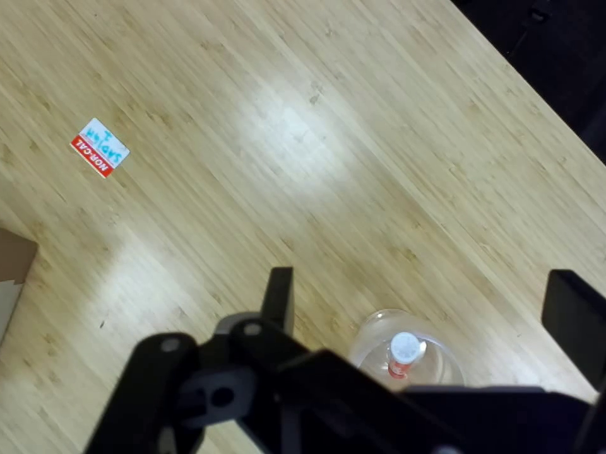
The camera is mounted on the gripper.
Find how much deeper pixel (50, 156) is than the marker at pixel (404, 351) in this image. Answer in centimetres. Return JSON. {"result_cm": 19.6}
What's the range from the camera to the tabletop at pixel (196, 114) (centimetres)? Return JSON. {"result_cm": 46.3}
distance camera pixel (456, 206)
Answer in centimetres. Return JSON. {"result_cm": 43.5}
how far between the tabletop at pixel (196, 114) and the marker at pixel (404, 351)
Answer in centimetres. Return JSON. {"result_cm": 30.8}
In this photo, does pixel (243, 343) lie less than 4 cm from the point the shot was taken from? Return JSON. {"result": false}
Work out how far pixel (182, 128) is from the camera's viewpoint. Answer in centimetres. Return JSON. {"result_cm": 46.5}
